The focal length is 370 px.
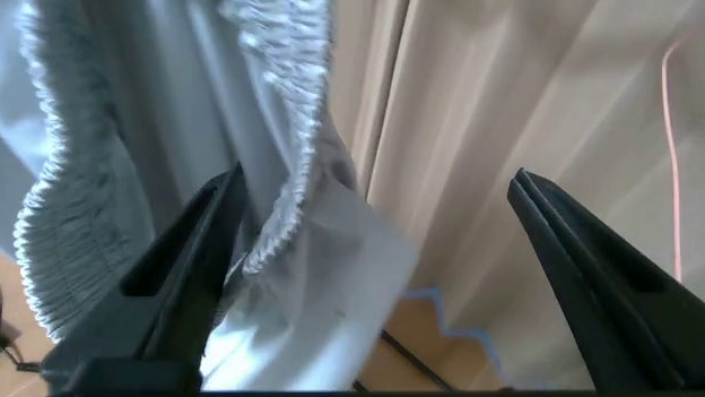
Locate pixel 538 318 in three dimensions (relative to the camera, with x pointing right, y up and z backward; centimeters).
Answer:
(45.2, -29.1, -88.7)

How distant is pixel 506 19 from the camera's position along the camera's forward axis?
1.885 ft

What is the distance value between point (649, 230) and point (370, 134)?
57.3 centimetres

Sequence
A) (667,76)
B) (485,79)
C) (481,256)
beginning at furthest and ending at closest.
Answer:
(481,256) → (485,79) → (667,76)

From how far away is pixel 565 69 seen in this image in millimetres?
513

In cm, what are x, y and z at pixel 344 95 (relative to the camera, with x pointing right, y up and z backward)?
(-1.9, 22.8, -81.5)

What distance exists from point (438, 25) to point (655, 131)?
352 millimetres

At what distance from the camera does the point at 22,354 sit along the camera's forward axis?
94.8 centimetres

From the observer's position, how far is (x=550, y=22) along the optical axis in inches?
19.69

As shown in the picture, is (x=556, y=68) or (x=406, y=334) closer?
(x=556, y=68)

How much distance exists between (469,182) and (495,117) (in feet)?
0.524

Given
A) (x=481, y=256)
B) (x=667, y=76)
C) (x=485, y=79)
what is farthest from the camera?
(x=481, y=256)

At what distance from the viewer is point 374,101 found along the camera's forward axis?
2.705ft

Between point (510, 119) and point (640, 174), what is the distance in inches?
8.07

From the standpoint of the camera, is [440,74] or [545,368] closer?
[440,74]

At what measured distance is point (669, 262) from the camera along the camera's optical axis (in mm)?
597

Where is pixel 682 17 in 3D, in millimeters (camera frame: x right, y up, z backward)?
(399, 219, -438)

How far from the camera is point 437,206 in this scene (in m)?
0.884

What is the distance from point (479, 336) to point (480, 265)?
0.290 metres

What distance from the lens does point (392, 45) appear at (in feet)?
2.370

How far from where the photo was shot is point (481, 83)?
662 mm

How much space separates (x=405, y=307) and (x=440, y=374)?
20.6 cm

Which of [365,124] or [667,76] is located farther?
[365,124]
